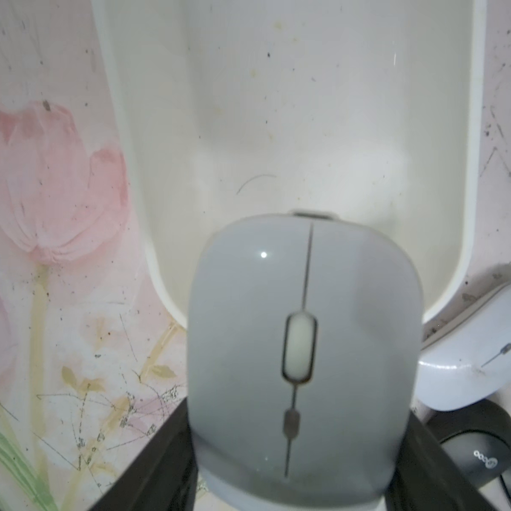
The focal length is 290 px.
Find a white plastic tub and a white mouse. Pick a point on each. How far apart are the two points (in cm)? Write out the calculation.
White plastic tub: at (284, 105), depth: about 18.3 cm
White mouse: at (483, 348), depth: about 19.6 cm
Gap across the image: about 20.2 cm
Depth gap = 19.6 - 18.3 = 1.3 cm
Straight-line distance = sqrt(gap across the image^2 + depth gap^2) = sqrt(20.2^2 + 1.3^2) = 20.2 cm
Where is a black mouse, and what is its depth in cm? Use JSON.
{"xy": [475, 433], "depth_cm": 20.8}
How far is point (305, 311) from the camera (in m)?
0.06
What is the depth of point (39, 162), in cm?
20.2
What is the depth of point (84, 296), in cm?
22.4
